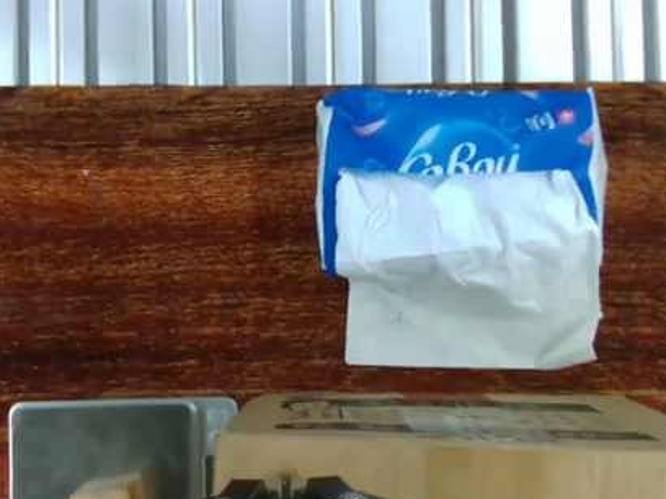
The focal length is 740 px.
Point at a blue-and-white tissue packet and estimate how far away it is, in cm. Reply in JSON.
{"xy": [461, 203], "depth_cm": 37.3}
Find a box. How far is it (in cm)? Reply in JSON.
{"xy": [639, 496], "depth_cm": 27.0}
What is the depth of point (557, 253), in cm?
37.3
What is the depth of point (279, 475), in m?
0.277
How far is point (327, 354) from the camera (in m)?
0.426
